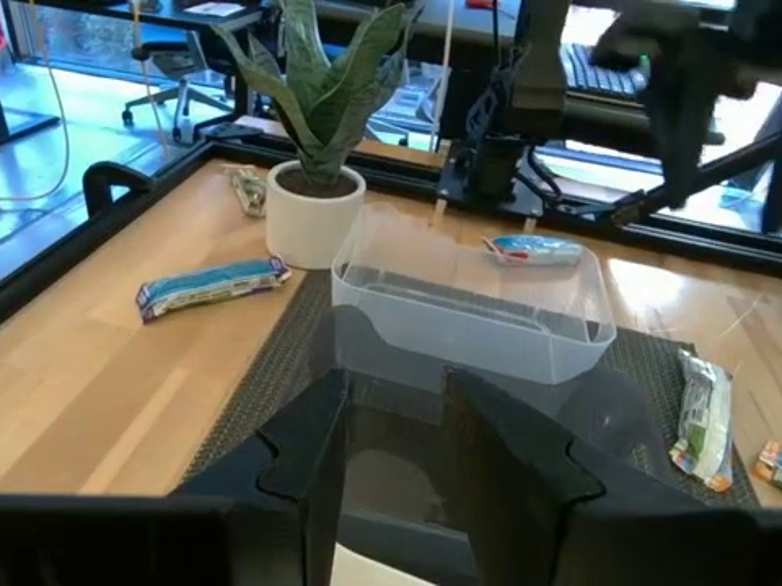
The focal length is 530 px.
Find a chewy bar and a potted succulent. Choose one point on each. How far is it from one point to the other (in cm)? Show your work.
Chewy bar: at (228, 282), depth ≈ 46.2 cm
Potted succulent: at (326, 95), depth ≈ 42.5 cm
Offset in the image plane ≈ 17.3 cm
Depth offset = 46.2 - 42.5 = 3.7 cm
Straight-line distance = √(offset in the image plane² + depth offset²) = √(17.3² + 3.7²) = 17.7 cm
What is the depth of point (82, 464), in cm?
32.2
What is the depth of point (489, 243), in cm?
58.7
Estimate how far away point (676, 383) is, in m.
0.438
